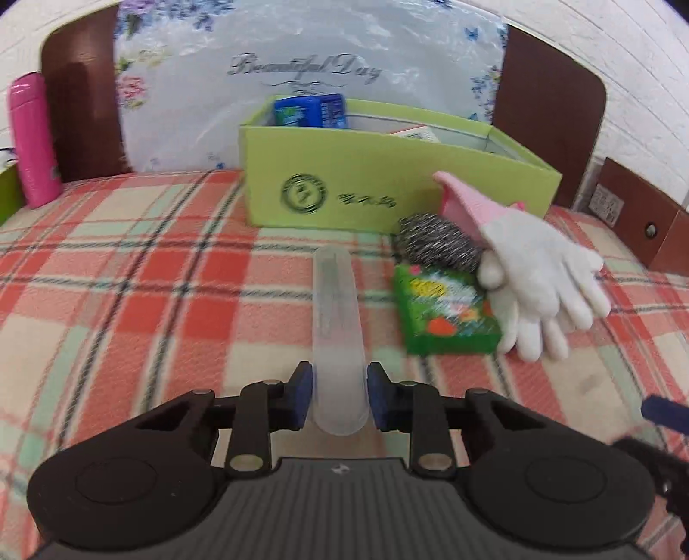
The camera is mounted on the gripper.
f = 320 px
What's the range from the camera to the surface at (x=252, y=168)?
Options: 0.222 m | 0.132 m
0.222 m
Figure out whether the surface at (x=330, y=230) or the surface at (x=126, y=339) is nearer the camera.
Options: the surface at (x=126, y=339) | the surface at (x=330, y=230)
the surface at (x=126, y=339)
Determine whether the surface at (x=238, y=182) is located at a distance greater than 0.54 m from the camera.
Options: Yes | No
No
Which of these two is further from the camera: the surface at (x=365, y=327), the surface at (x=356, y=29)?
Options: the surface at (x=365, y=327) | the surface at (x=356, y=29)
the surface at (x=356, y=29)
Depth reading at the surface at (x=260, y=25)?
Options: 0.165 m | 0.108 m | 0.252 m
0.252 m
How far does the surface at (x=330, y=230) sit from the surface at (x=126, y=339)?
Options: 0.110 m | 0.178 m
0.178 m
